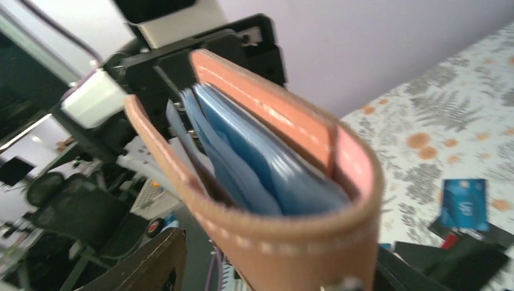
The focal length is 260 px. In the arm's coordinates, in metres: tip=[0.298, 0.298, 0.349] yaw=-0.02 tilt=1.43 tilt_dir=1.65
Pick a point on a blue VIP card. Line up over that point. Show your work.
Blue VIP card: pixel (465, 202)
Where the gripper would land: below the image
Offset right in the image ≈ 0.117 m
Offset up in the image ≈ 0.211 m
Image right, in the arm's axes = (cos(yaw), sin(yaw)) = (cos(-0.02), sin(-0.02)) = (1.000, -0.020)
Image up, in the arm's axes = (-sin(yaw), cos(yaw)) = (0.020, 1.000)
Move = offset right × image right + offset up × image up = 0.117 × (1.000, -0.020) + 0.211 × (0.020, 1.000) = (0.121, 0.209) m
New position = tip + move = (0.298, 0.298) + (0.121, 0.209) = (0.419, 0.507) m
Distance to move = √(0.121² + 0.209²) = 0.241 m
Lined up before moving (within 0.02 m)? 0.241 ≥ 0.02, so no
